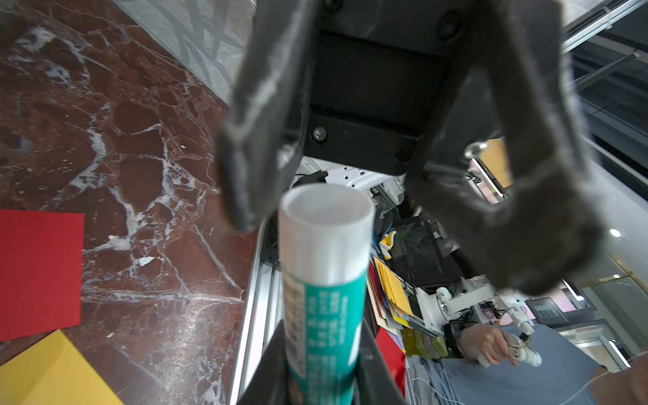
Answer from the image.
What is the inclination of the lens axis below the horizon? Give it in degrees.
26 degrees
